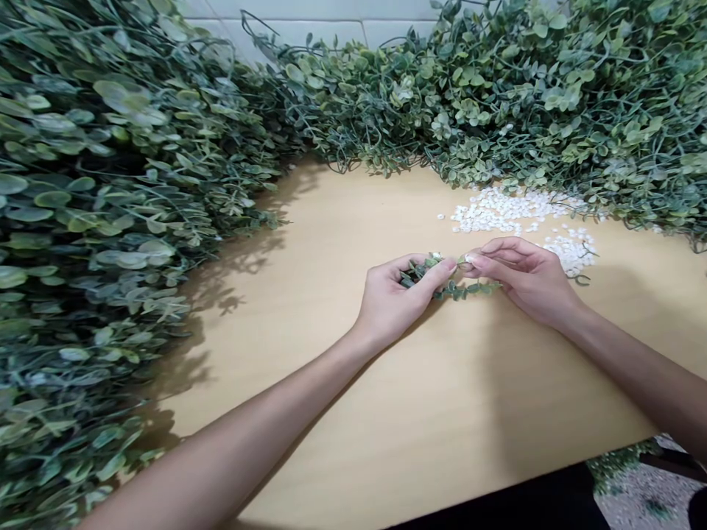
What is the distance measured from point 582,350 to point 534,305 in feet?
0.281

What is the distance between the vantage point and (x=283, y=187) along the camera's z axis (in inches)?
16.06

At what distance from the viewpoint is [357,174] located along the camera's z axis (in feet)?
1.263

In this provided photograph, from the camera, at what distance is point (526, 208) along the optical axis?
27.0cm

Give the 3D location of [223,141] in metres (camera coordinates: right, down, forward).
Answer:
(-0.133, -0.185, 0.352)

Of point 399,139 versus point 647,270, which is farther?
point 399,139

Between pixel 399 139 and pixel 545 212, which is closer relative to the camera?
pixel 545 212

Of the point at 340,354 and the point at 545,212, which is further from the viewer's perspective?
the point at 545,212

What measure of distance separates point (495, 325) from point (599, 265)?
0.568 feet

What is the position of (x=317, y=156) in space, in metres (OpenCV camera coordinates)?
(-0.047, -0.220, 0.418)

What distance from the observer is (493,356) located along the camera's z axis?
20.9 centimetres

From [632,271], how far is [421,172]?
35.0 centimetres

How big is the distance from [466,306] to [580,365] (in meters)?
0.140

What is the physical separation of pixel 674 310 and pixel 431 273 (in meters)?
0.302

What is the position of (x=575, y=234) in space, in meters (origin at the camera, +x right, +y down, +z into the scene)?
(0.280, -0.054, 0.231)

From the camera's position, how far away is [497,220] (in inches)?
10.85

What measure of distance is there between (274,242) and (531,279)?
1.020 feet

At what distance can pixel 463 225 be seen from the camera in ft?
0.942

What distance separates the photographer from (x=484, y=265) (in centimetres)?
20.5

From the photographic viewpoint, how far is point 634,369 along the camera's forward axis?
0.430 feet

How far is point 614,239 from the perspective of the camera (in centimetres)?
21.4
